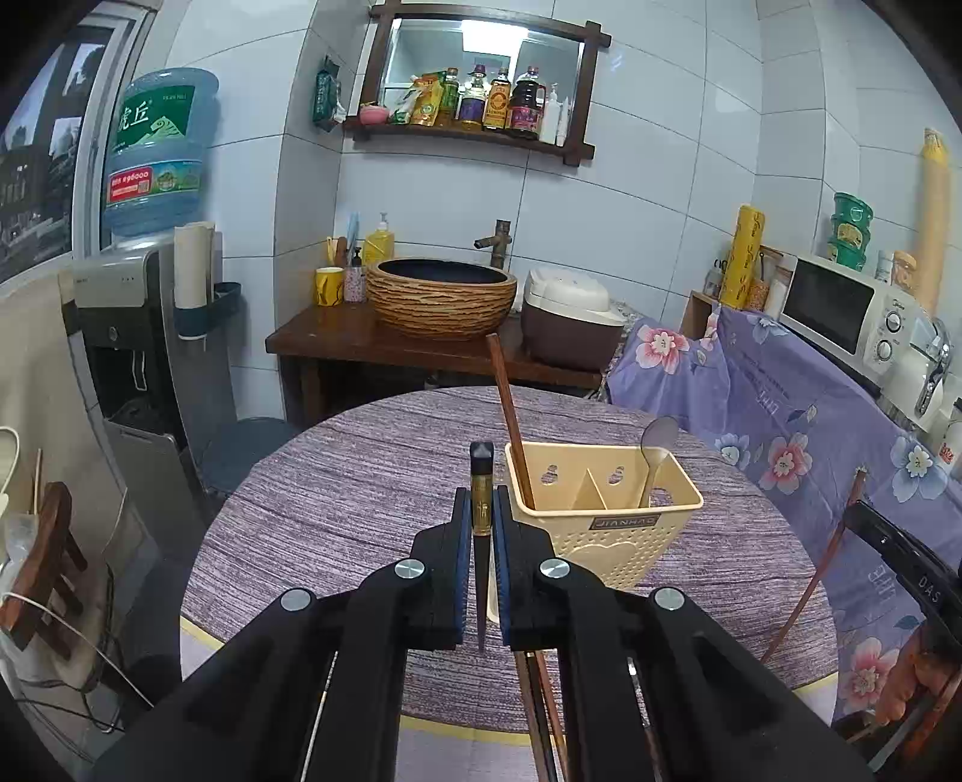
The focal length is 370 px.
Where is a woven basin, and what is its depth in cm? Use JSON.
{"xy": [442, 295], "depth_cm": 74.5}
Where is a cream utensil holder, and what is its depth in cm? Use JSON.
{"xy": [601, 530], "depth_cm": 22.0}
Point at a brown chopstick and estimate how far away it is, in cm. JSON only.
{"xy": [511, 414], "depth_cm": 24.5}
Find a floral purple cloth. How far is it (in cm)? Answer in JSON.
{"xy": [781, 409], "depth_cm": 70.8}
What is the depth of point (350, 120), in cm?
81.1
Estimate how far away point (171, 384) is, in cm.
58.1
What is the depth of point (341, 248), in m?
1.01
